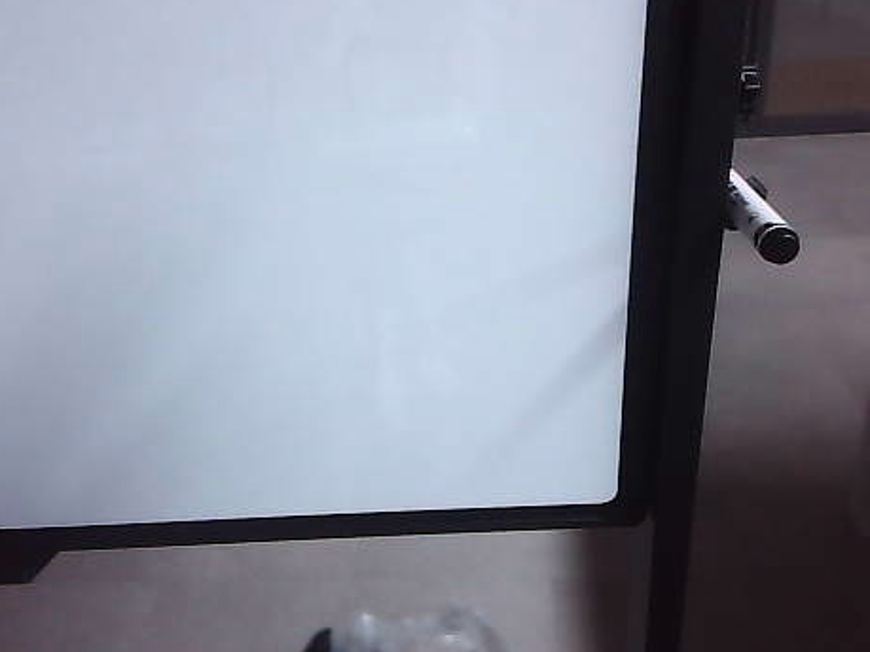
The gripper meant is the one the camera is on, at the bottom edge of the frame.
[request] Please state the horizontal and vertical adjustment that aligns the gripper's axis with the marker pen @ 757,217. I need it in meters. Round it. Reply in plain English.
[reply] The in-plane displacement from the gripper axis to the marker pen @ 757,217 amounts to 0.14 meters right and 0.07 meters down.
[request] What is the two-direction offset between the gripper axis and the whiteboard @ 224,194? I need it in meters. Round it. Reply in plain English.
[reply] The in-plane displacement from the gripper axis to the whiteboard @ 224,194 amounts to 0.09 meters left and 0.08 meters down.
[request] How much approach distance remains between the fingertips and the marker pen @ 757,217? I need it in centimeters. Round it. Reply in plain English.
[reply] The axial distance from the jaws to the marker pen @ 757,217 is 26 centimeters.
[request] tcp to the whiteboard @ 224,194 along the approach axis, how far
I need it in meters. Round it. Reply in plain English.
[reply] Along where the gripper points, the separation between its tips and the whiteboard @ 224,194 is 0.30 meters.
